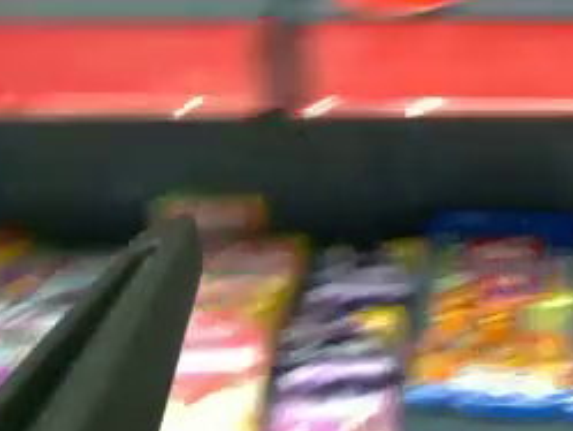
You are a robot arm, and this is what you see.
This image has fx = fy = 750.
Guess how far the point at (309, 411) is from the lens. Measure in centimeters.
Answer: 66.2 cm from the camera.
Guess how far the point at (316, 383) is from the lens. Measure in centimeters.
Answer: 68.0 cm from the camera.
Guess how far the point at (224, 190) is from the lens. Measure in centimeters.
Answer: 83.8 cm from the camera.
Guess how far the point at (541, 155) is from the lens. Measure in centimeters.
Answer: 73.4 cm from the camera.
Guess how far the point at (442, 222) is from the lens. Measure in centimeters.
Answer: 76.8 cm from the camera.
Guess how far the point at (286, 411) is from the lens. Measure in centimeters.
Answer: 66.9 cm from the camera.
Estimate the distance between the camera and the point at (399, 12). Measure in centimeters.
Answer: I'd say 34.3 cm.
